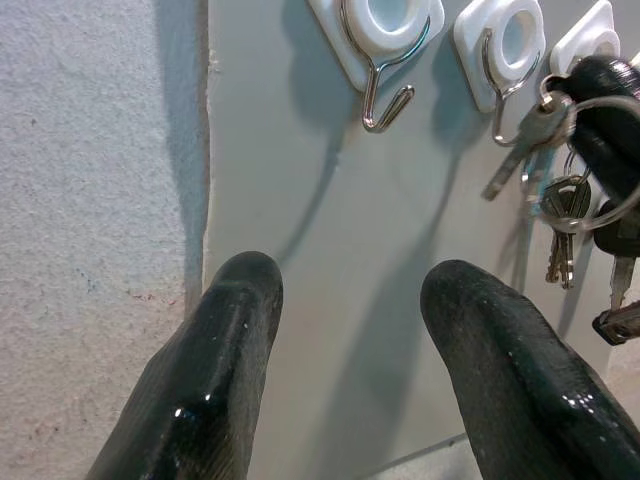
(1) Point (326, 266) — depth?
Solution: 155 mm
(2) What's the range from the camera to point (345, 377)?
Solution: 177 mm
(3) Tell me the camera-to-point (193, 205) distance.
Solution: 127 mm
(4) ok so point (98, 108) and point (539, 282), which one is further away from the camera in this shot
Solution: point (539, 282)
